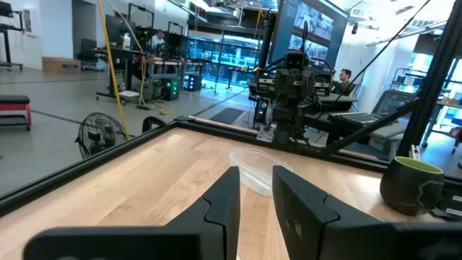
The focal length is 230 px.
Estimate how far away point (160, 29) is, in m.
5.513
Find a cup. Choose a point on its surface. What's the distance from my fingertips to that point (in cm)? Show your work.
Where the fingertips would meet: pixel (254, 173), depth ≈ 11.0 cm
Cup: pixel (411, 183), depth ≈ 46.9 cm
Ahead = object depth - fingertip depth = 46.9 - 11.0 = 35.9 cm
Right of the fingertips ≈ 35.2 cm
Down from the fingertips ≈ 8.5 cm
Distance = √(ahead² + right² + down²) = √(35.9² + 35.2² + 8.5²) = 51.0 cm
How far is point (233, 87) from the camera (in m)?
6.013
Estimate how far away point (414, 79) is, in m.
4.805
